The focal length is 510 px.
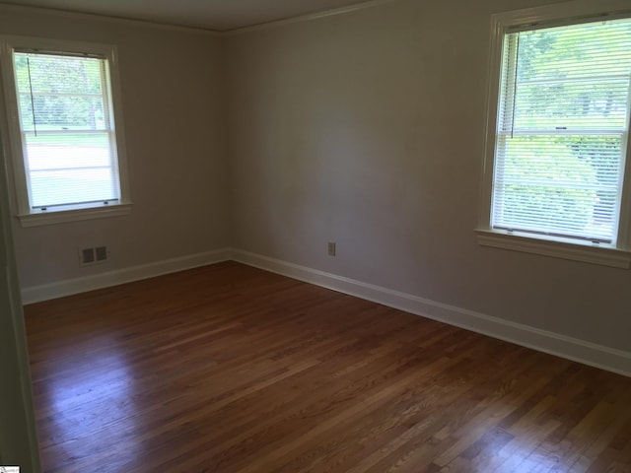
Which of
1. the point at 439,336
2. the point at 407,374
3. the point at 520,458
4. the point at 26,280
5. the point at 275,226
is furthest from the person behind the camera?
the point at 275,226

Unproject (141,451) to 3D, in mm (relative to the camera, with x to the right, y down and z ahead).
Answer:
(-815, 1009, 2402)

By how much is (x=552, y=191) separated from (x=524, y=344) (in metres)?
1.05

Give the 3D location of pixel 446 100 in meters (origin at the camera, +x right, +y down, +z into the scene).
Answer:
(0.94, -0.98, 3.68)

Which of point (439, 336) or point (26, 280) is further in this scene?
point (26, 280)

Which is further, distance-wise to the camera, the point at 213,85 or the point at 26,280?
the point at 213,85

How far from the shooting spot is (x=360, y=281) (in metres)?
4.54

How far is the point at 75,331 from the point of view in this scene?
3.83m

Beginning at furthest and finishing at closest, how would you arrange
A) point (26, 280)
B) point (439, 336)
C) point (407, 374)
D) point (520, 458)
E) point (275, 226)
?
point (275, 226) → point (26, 280) → point (439, 336) → point (407, 374) → point (520, 458)

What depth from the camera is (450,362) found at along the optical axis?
3.29m

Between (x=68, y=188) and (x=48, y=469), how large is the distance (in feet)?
9.53

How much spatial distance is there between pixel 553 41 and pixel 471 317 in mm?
1931

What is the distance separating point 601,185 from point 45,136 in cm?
423

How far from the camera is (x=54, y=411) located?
2.74 m

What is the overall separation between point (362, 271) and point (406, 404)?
1.82 m

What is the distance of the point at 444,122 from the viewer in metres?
3.72

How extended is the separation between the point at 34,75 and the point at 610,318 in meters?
4.65

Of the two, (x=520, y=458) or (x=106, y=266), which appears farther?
(x=106, y=266)

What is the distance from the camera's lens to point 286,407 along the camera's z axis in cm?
278

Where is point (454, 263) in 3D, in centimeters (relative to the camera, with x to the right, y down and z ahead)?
(104, 20, 385)

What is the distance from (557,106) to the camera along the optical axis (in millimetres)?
3195

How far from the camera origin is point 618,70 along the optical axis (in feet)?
9.54

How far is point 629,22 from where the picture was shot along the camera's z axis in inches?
112
